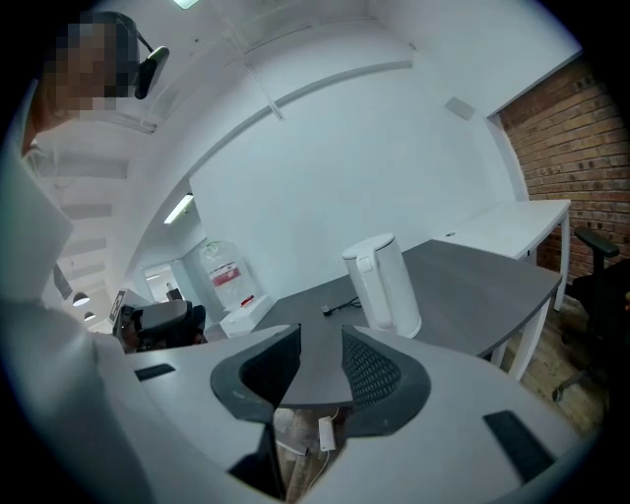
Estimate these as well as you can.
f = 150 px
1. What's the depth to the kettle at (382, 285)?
approx. 0.234 metres
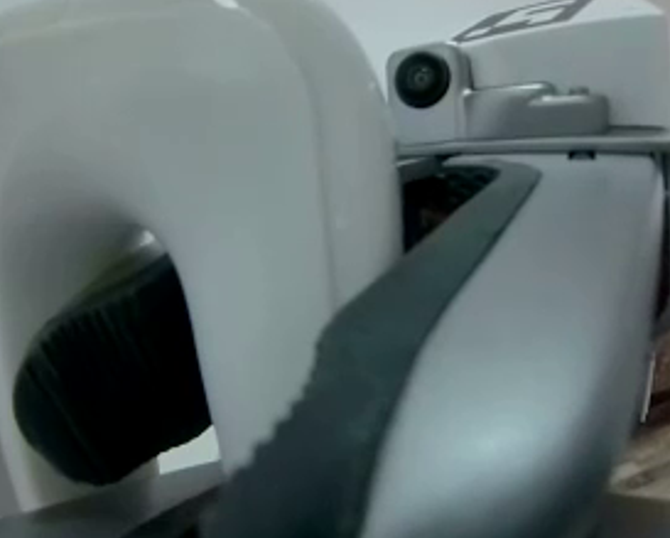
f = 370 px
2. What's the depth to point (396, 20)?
approx. 1.396 metres
